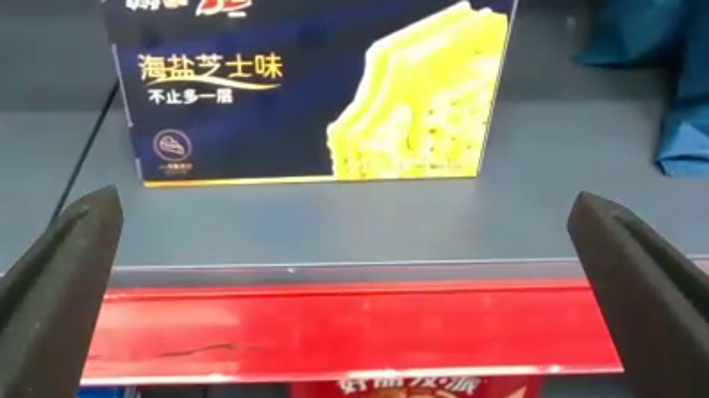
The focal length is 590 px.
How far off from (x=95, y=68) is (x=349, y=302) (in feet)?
0.806

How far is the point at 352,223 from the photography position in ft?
0.812

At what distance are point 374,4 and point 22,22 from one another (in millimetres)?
319

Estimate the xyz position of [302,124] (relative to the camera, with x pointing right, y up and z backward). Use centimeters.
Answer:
(-2.3, 3.2, -25.3)

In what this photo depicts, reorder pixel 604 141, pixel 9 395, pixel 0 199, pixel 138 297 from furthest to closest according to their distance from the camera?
1. pixel 604 141
2. pixel 0 199
3. pixel 138 297
4. pixel 9 395

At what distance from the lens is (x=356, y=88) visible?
24.6 centimetres

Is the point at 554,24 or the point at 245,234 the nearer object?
the point at 245,234

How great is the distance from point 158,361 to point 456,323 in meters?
0.119

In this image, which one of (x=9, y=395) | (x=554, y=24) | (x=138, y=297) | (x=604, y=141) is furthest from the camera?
(x=554, y=24)

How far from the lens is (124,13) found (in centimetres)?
21.8

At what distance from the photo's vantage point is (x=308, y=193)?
26.4 centimetres

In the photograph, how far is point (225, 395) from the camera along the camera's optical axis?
0.625m

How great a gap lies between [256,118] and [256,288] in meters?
0.074

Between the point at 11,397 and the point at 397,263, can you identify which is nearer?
the point at 11,397

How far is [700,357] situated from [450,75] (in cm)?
17.8

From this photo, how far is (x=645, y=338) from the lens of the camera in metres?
0.100

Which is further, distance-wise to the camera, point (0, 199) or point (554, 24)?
point (554, 24)

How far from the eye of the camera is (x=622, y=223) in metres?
0.113

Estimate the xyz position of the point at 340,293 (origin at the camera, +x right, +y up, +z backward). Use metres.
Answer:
(-0.006, -0.036, -0.222)

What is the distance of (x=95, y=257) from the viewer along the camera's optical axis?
0.103 metres

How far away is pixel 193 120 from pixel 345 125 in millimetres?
65

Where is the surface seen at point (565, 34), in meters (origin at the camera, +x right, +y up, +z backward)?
(0.146, 0.115, -0.425)

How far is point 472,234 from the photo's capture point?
245 mm
